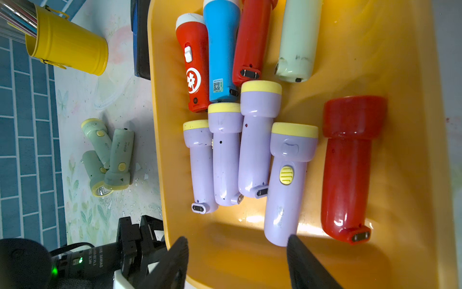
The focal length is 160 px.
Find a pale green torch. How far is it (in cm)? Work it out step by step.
Pixel: (297, 37)
Edge pixels: (281, 37), (316, 42)
Span in the image = √((316 − 281)² + (42 − 37)²) = 35 px
Actual span ≈ 3.6 cm
Depth = focal length × actual span / span in the image = 160 × 3.6 / 35 = 16.5 cm
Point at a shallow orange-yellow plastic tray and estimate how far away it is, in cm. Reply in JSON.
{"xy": [374, 49], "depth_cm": 15.3}
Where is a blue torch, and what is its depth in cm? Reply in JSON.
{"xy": [221, 49], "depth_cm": 20.9}
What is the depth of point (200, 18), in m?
0.222
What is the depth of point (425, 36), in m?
0.096
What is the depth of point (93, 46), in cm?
38.9
